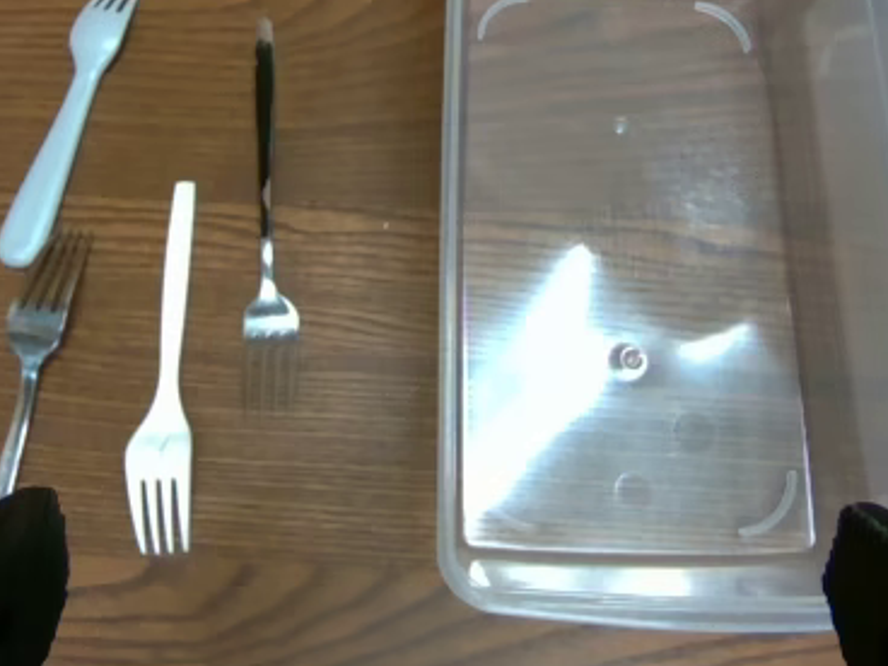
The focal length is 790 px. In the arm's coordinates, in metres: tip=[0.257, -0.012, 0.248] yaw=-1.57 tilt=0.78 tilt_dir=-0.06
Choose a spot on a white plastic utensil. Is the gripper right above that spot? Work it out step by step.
White plastic utensil: at (102, 20)
Spot straight below the gripper: (410, 513)
Error right in the image ≈ -0.163 m
Error up in the image ≈ 0.234 m
Image right, in the arm's axes = (cos(yaw), sin(yaw)) = (cos(-1.57), sin(-1.57)) = (0.001, -1.000)
Image up, in the arm's axes = (-sin(yaw), cos(yaw)) = (1.000, 0.001)
Move = error right * image right + error up * image up = -0.163 * (0.001, -1.000) + 0.234 * (1.000, 0.001) = (0.234, 0.163) m
New position = tip + move = (0.257, -0.012) + (0.234, 0.163) = (0.491, 0.151) m
Distance to move = sqrt(0.234^2 + 0.163^2) = 0.285 m
Lined up (within 0.02 m)? 0.285 >= 0.02, so no
